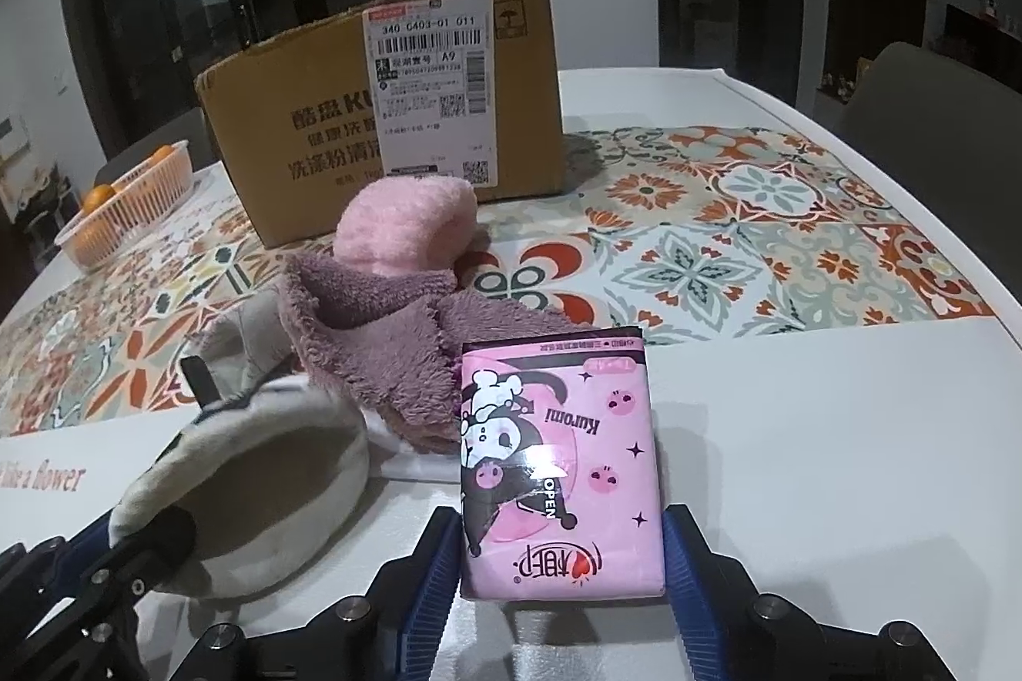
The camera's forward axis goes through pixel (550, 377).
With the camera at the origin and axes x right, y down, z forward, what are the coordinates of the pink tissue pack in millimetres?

[0, 14, 118]

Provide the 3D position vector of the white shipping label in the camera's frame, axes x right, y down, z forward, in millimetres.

[-71, -188, 205]

